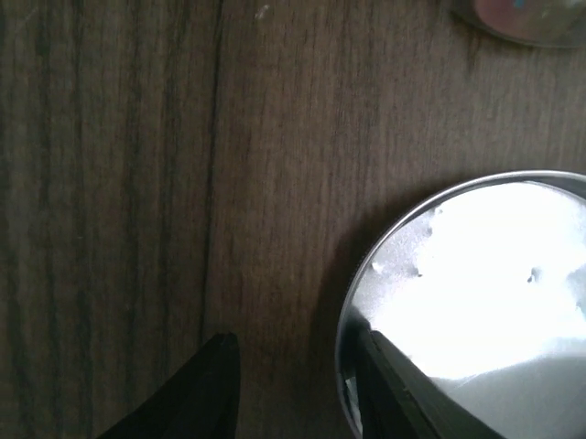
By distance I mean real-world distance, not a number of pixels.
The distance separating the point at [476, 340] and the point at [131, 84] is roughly 11 centimetres.
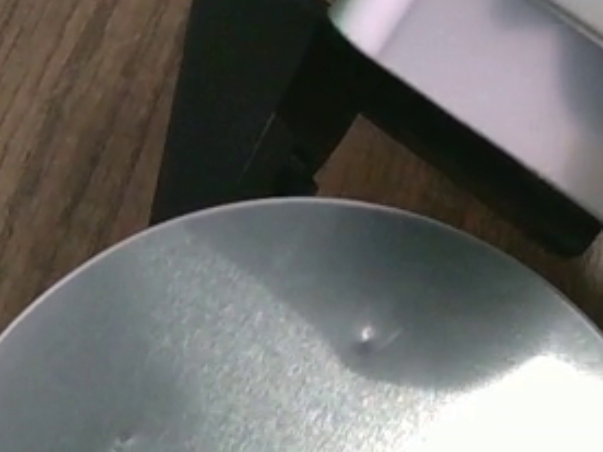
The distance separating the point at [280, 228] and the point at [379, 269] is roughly 1 centimetre.
